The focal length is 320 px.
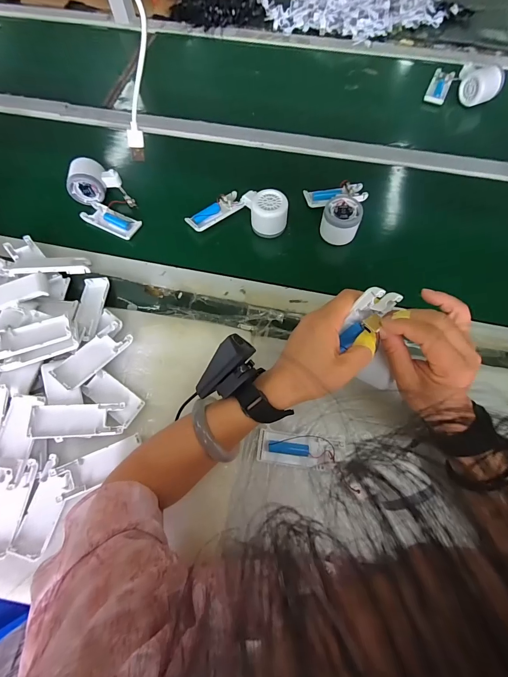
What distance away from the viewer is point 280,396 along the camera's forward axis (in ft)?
1.003

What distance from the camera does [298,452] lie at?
0.386 meters

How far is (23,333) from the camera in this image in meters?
0.415

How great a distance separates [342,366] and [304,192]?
383 millimetres

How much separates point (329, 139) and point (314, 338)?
49.7cm

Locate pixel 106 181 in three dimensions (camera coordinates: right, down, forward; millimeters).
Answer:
(-253, -270, 542)

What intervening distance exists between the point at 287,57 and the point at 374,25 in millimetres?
212

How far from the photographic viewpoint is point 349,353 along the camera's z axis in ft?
0.944

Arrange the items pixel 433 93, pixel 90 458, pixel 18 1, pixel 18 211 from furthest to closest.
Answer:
1. pixel 18 1
2. pixel 433 93
3. pixel 18 211
4. pixel 90 458

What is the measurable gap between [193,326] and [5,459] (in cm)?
26.8

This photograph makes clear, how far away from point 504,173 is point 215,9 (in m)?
0.768

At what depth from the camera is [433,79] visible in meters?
0.668

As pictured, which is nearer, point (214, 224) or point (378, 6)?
point (214, 224)

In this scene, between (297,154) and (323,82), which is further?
(323,82)

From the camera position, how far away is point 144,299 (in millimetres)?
479

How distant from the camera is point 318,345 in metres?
0.294

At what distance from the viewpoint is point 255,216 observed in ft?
1.667

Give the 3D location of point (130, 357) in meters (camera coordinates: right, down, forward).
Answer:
(-0.170, 0.026, 0.436)

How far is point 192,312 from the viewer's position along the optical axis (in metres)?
0.472

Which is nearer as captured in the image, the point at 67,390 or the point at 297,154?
the point at 67,390

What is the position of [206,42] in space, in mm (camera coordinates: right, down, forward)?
(-113, -702, 750)

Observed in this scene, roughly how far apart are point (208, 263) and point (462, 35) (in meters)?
0.828

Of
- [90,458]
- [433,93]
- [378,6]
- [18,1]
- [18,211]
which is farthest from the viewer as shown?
[18,1]
